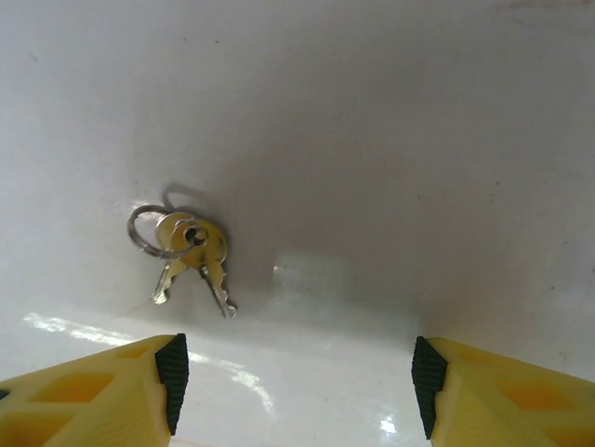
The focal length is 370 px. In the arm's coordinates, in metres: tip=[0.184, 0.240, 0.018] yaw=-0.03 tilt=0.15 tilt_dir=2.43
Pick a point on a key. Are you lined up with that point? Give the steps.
Key: pixel (188, 250)
Spot straight below the gripper: (303, 336)
Error right in the image ≈ -0.030 m
Error up in the image ≈ 0.025 m
Image right, in the arm's axes = (cos(yaw), sin(yaw)) = (cos(-0.03), sin(-0.03)) = (1.000, -0.030)
Image up, in the arm's axes = (-sin(yaw), cos(yaw)) = (0.030, 1.000)
Move = error right * image right + error up * image up = -0.030 * (1.000, -0.030) + 0.025 * (0.030, 1.000) = (-0.029, 0.026) m
New position = tip + move = (0.184, 0.240) + (-0.029, 0.026) = (0.155, 0.266) m
Distance to move = sqrt((-0.029)^2 + 0.026^2) = 0.039 m
Lined up (within 0.02 m)? 0.039 >= 0.02, so no
